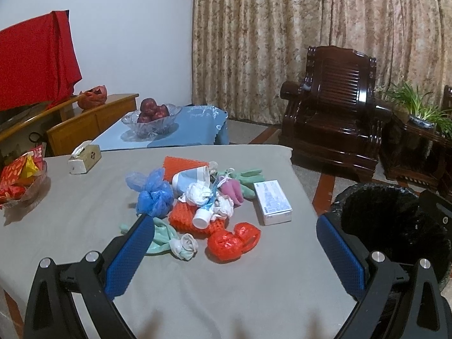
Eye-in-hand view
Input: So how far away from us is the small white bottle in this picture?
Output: 30.5 centimeters
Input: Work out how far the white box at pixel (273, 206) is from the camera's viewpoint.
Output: 36.6 centimeters
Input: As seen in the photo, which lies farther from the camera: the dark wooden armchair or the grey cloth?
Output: The dark wooden armchair
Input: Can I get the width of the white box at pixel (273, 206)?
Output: 5.8 centimeters
